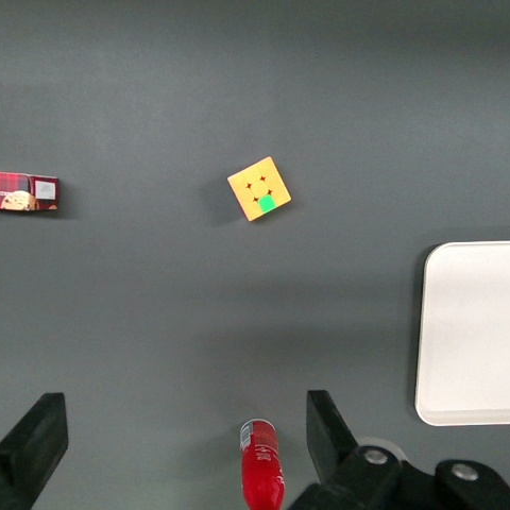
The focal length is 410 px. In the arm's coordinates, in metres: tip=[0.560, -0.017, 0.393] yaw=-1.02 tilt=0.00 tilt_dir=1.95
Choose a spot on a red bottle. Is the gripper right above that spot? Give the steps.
Red bottle: at (260, 466)
Going straight down, the gripper lands at: (204, 251)
Offset right in the image ≈ 0.068 m
Offset up in the image ≈ -0.255 m
Image right, in the arm's axes = (cos(yaw), sin(yaw)) = (cos(-1.02), sin(-1.02)) = (0.523, -0.852)
Image up, in the arm's axes = (-sin(yaw), cos(yaw)) = (0.852, 0.523)
Move = offset right · image right + offset up · image up = 0.068 · (0.523, -0.852) + (-0.255) · (0.852, 0.523) = (-0.182, -0.191) m
New position = tip + move = (0.560, -0.017) + (-0.182, -0.191) = (0.378, -0.208) m
Distance to move = √((-0.182)² + (-0.191)²) = 0.264 m
Lined up (within 0.02 m)? 0.264 ≥ 0.02, so no
